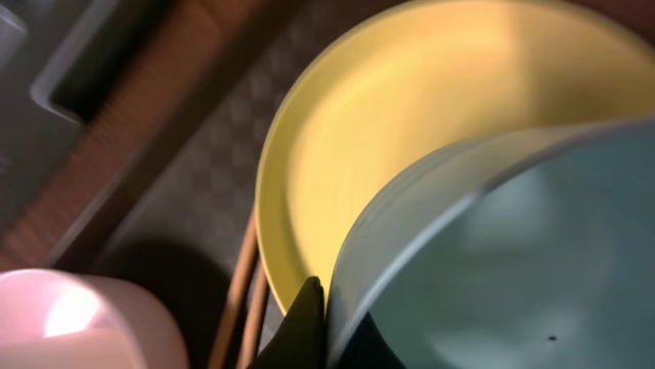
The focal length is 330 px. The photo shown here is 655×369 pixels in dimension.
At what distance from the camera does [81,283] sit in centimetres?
14.7

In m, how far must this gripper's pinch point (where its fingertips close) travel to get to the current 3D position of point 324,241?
0.067

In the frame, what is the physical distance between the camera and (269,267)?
15.2 centimetres

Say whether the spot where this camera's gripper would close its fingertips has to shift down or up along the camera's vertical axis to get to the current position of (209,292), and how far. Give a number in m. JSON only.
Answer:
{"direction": "down", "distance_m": 0.023}

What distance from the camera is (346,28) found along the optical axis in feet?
0.589

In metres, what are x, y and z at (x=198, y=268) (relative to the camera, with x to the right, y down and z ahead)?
(-0.067, 0.045, 0.177)

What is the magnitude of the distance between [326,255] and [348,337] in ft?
0.321

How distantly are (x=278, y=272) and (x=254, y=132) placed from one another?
7.6 cm

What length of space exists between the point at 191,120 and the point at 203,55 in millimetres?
40

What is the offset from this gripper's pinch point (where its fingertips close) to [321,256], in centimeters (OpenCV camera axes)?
(-0.1, 0.1, 6.7)

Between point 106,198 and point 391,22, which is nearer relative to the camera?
point 391,22

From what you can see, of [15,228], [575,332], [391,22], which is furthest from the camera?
[15,228]

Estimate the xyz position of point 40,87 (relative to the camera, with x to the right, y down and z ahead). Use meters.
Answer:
(-0.147, -0.049, 0.171)

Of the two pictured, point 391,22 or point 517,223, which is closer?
point 517,223

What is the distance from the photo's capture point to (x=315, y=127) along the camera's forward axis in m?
0.164

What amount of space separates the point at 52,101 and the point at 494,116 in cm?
23.0

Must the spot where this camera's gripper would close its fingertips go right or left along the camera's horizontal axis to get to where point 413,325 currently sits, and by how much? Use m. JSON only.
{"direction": "right", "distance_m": 0.035}

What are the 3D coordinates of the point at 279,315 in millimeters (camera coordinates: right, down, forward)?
(-22, 66, 166)

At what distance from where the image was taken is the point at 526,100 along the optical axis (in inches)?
5.98

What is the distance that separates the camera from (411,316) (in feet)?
0.425

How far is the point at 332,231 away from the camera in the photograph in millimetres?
162

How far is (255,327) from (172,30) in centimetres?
17.9

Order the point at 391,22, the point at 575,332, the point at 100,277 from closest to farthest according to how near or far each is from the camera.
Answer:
the point at 575,332, the point at 391,22, the point at 100,277

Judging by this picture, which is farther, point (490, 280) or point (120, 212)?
point (120, 212)

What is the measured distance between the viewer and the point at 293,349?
0.060 m

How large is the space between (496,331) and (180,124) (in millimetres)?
186

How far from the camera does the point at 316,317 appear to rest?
72 millimetres
